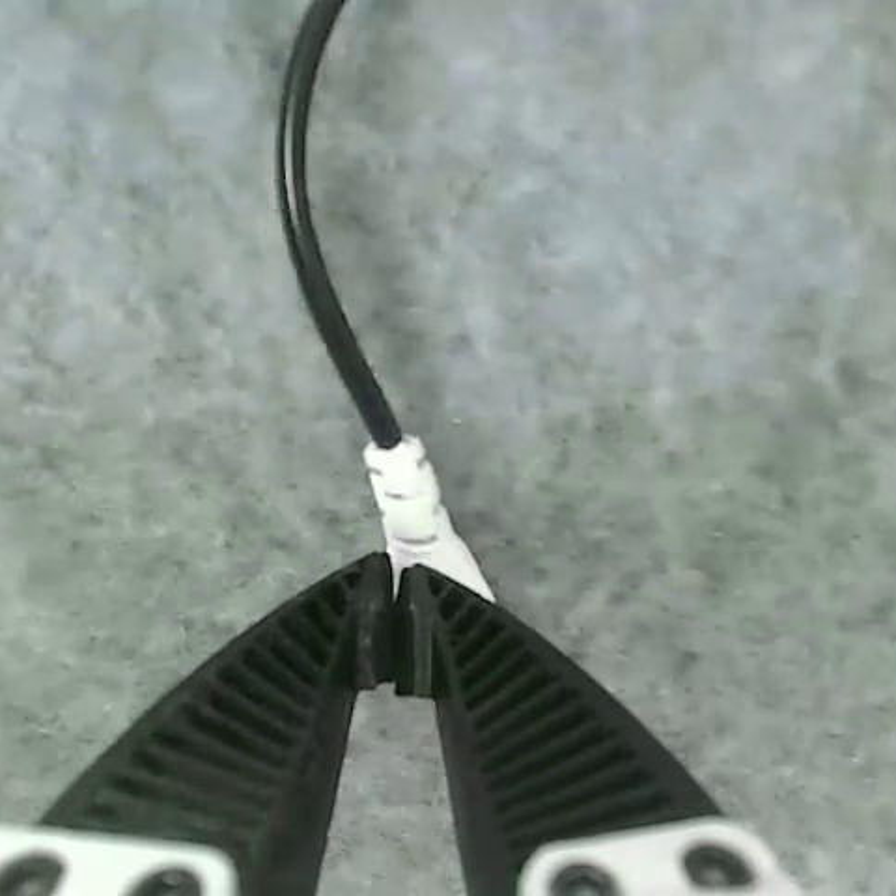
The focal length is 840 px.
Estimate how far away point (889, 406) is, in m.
0.13
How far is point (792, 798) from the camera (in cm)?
16.3
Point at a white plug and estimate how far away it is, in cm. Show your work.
Pixel: (413, 506)
Opposite edges: (386, 543), (447, 514)
Size in pixels = √((447 − 386)² + (543 − 514)²) = 68 px
Physical size ≈ 1.1 cm
Depth = focal length × physical size / size in pixels = 840 × 1.1 / 68 = 13.6 cm
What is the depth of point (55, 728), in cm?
14.7
